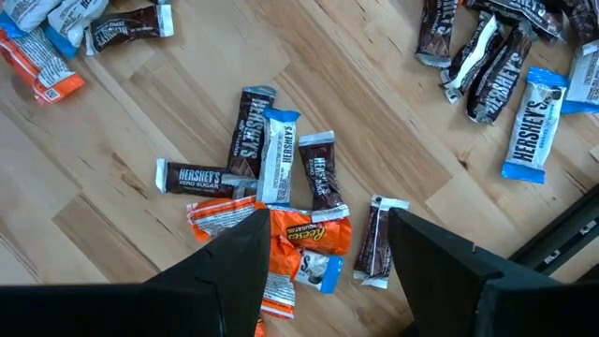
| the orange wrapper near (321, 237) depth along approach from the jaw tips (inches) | 5.0 |
